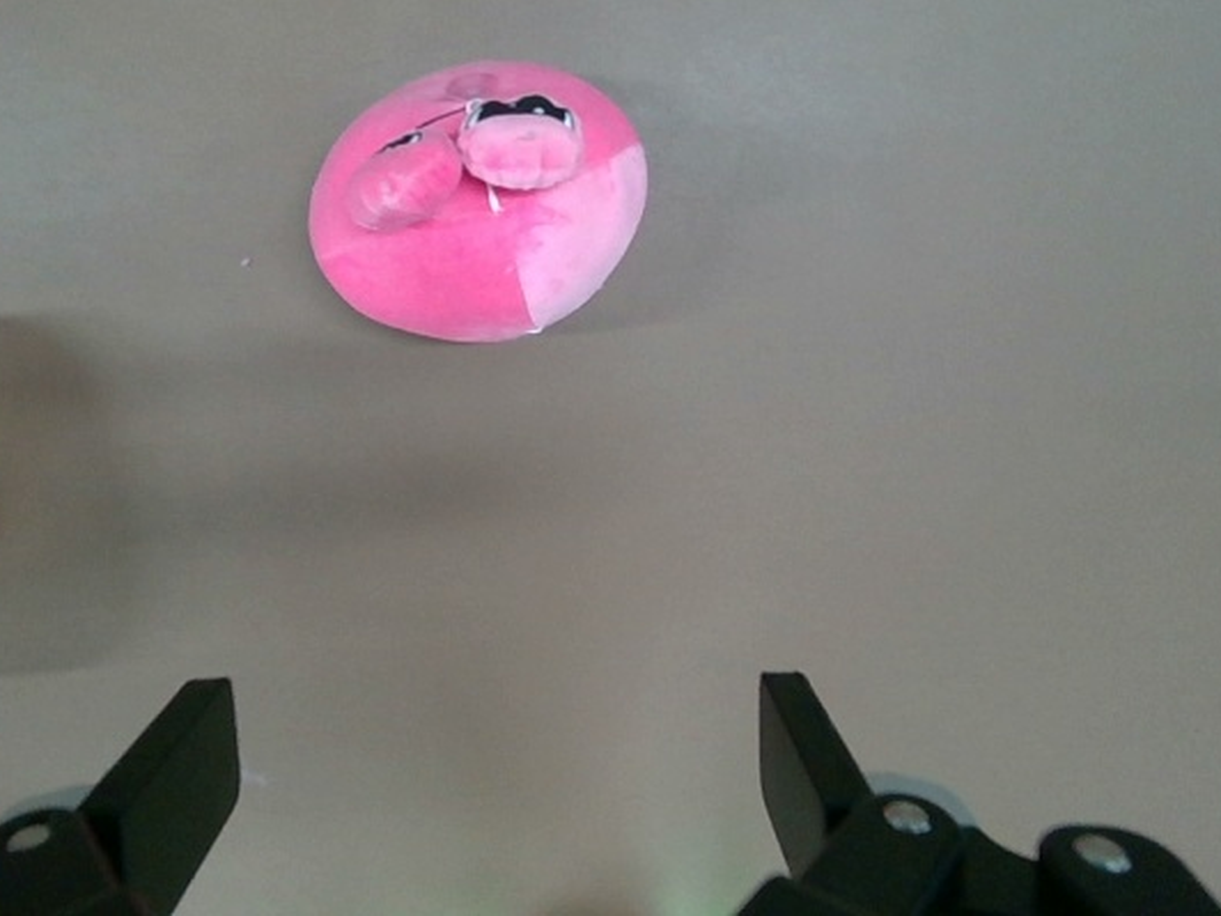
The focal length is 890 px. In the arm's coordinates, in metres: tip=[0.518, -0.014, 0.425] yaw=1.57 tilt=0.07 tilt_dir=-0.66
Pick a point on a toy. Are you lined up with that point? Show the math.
Toy: at (478, 203)
Going straight down, the gripper lands at: (564, 346)
Gap right in the picture ≈ -0.035 m
Gap up in the picture ≈ 0.092 m
Picture right, in the arm's axes = (cos(yaw), sin(yaw)) = (cos(1.57), sin(1.57)) = (0.001, 1.000)
Picture up, in the arm's axes = (-sin(yaw), cos(yaw)) = (-1.000, 0.001)
Move = gap right × picture right + gap up × picture up = -0.035 × (0.001, 1.000) + 0.092 × (-1.000, 0.001) = (-0.092, -0.035) m
New position = tip + move = (0.518, -0.014) + (-0.092, -0.035) = (0.426, -0.049) m
Distance to move = √((-0.092)² + (-0.035)²) = 0.098 m
Lined up (within 0.02 m)? 0.098 ≥ 0.02, so no
